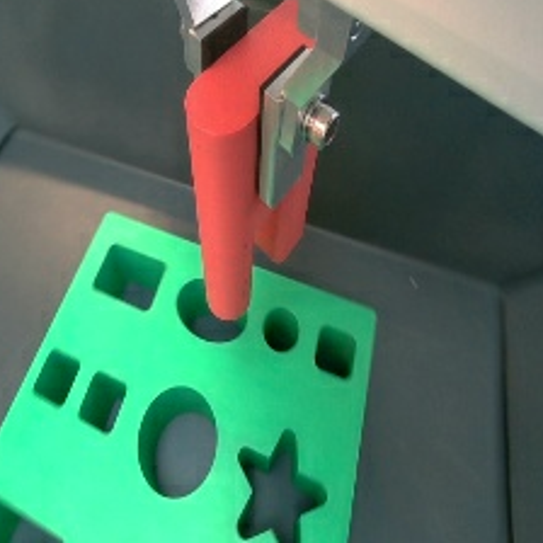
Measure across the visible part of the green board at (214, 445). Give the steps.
Actual size ≈ 23.1 cm
Edge pixels: (28, 376), (350, 496)
Size in the image = √((350 - 28)² + (496 - 376)²) = 344 px
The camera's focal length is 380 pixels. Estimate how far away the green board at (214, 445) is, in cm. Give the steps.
Distance = focal length · actual size / size in the image = 380 · 23.1 / 344 = 25.5 cm
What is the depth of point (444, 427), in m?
0.292
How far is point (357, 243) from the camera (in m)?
0.368
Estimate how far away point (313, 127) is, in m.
0.110
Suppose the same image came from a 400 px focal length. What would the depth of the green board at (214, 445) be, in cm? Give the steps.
Distance = focal length · actual size / size in the image = 400 · 23.1 / 344 = 26.9 cm
